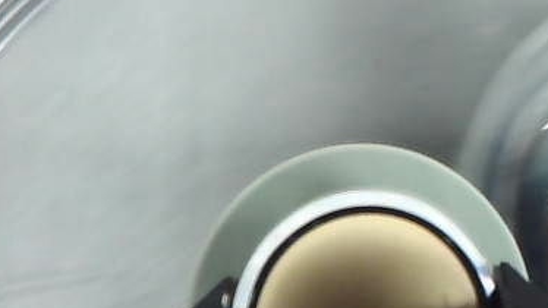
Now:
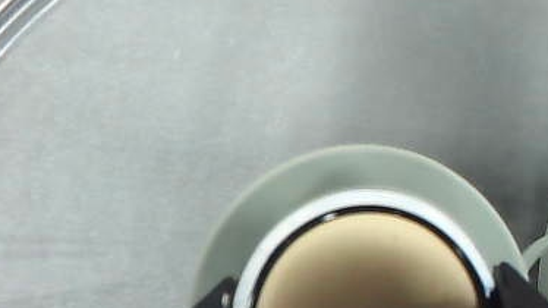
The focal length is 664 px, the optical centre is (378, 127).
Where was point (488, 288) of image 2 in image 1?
on the gripper
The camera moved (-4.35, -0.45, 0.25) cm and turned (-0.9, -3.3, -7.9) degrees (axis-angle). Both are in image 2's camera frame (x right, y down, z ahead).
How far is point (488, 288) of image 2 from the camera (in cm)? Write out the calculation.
Match in image 1: it moves with the camera, so can't triangulate
Depth by eye ≈ 11.3 cm
